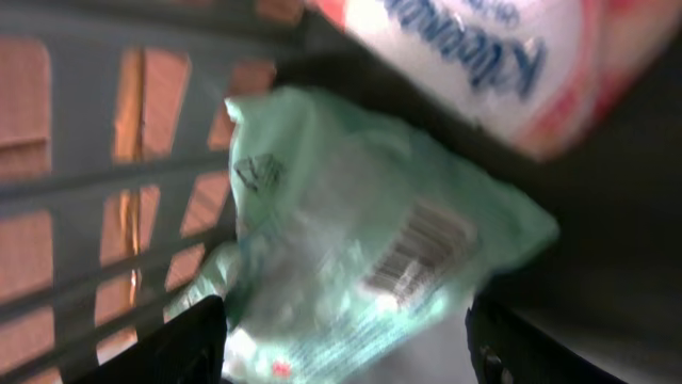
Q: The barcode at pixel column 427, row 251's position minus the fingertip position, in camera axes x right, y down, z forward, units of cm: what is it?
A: [1.9, -2.1, -1.9]
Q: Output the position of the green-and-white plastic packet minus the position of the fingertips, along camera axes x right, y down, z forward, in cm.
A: [0.9, -2.6, -1.9]
